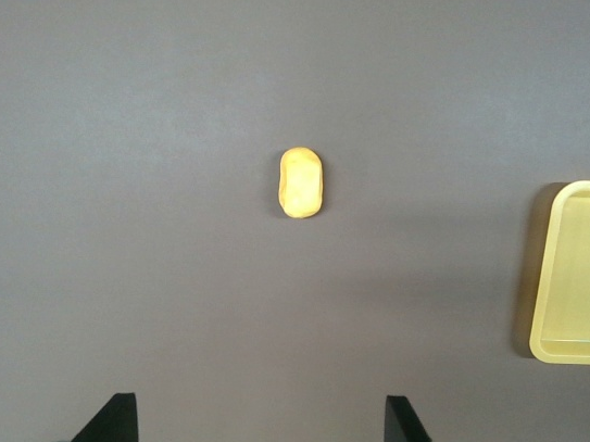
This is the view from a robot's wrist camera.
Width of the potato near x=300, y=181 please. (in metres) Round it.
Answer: approx. 0.06 metres
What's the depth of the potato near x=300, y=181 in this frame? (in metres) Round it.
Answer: approx. 0.54 metres
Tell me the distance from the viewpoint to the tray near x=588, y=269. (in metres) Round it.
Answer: approx. 0.59 metres
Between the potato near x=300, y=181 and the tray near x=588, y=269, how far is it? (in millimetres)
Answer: approx. 427 millimetres
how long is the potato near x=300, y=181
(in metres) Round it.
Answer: approx. 0.09 metres
